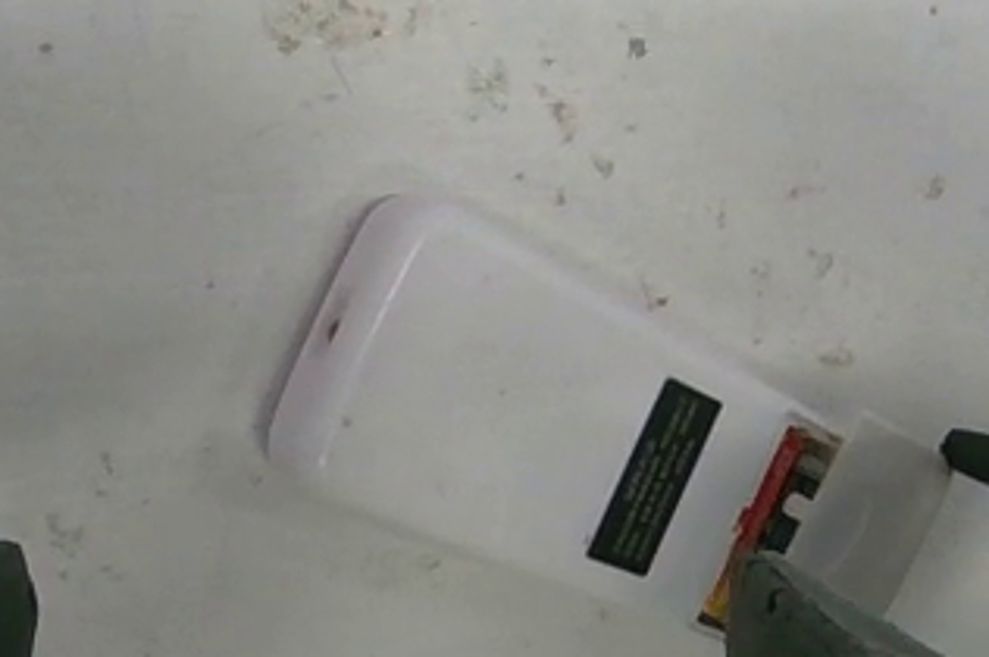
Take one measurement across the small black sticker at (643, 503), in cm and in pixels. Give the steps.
Actual size ≈ 3.7 cm
Endpoints: (614, 568), (694, 391)
Apparent size = √((694 − 614)² + (568 − 391)²) = 194 px
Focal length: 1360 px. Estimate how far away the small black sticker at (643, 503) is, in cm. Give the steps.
Depth = focal length × actual size / apparent size = 1360 × 3.7 / 194 = 25.9 cm
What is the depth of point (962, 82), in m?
0.300
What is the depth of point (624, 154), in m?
0.257
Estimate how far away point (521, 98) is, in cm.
24.1
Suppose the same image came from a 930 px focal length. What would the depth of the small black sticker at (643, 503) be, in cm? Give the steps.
Depth = focal length × actual size / apparent size = 930 × 3.7 / 194 = 17.7 cm
